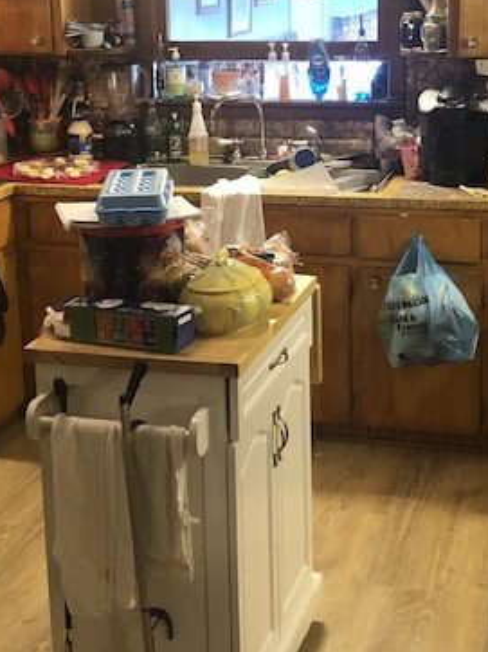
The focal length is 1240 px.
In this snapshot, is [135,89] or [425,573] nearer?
[425,573]

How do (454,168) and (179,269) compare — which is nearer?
(179,269)

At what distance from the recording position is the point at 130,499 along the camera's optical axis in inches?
96.2

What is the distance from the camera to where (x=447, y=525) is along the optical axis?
376cm

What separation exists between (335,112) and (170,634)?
100 inches

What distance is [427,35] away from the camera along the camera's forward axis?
4293 millimetres

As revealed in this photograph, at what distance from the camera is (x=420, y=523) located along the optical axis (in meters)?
3.77

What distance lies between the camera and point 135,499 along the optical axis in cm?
245

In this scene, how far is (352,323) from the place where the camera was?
425cm

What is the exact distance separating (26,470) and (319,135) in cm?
166

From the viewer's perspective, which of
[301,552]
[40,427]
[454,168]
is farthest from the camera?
[454,168]

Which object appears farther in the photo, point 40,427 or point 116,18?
point 116,18

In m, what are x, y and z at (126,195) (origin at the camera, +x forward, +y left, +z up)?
(2.46, 0.23, 0.26)

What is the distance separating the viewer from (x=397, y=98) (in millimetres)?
4555

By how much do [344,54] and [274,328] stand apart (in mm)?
2275

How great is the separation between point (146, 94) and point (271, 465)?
245 centimetres

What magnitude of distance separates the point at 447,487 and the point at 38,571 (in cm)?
134

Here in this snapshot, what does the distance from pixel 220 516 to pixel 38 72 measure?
9.27 feet

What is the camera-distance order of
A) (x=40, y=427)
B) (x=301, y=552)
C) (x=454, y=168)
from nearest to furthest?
(x=40, y=427) → (x=301, y=552) → (x=454, y=168)

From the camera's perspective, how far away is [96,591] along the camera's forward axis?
253cm

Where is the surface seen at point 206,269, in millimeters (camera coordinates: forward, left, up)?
(2632, 80, 122)

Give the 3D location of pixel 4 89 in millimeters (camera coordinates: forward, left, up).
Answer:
(4844, 944, 935)

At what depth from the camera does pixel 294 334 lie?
288cm
